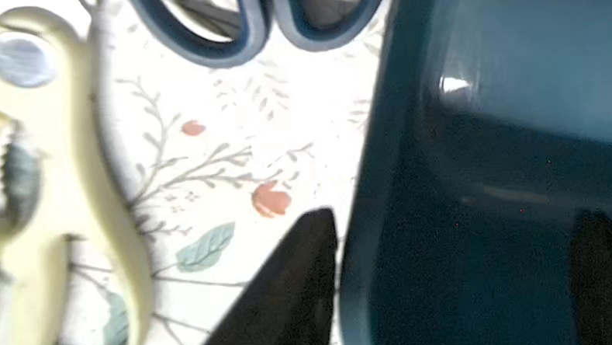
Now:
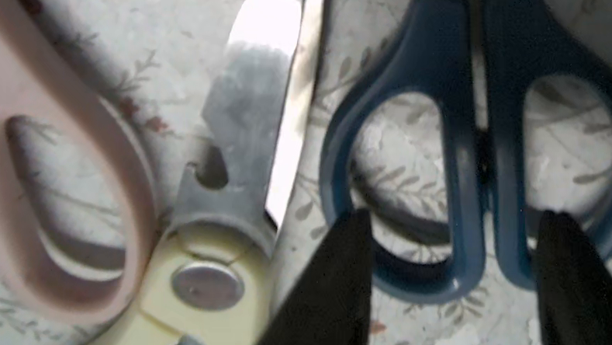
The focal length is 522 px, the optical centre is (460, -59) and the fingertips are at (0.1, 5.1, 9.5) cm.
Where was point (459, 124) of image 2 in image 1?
out of view
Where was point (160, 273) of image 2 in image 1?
out of view
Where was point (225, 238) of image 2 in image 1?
[38, 16]
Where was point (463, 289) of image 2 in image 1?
[254, 55]
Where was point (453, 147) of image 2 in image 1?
out of view
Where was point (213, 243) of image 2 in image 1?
[27, 18]
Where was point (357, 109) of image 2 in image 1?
out of view
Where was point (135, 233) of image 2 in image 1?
out of view
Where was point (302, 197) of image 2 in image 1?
out of view
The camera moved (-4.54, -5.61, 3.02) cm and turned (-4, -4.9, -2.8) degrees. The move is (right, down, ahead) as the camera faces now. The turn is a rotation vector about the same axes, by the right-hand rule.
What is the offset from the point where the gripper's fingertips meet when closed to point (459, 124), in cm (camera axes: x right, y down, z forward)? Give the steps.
Match in image 1: out of view, so can't triangulate
Depth by eye: about 10.3 cm
Right of the camera: about 0.0 cm
Down from the camera: about 3.4 cm
From the fingertips = (right, down, depth) - fingertips = (0.0, 3.4, 10.3) - (0.1, 5.1, 9.5) = (-0.1, -1.7, 0.8) cm
Between the fingers? maybe
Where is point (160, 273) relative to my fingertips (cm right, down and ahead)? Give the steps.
Match in image 1: out of view, so can't triangulate
Depth by eye: about 11.6 cm
Right of the camera: about -6.7 cm
Down from the camera: about 6.9 cm
From the fingertips = (right, down, depth) - fingertips = (-6.7, 6.9, 11.6) - (0.1, 5.1, 9.5) = (-6.8, 1.8, 2.1) cm
Between the fingers? no
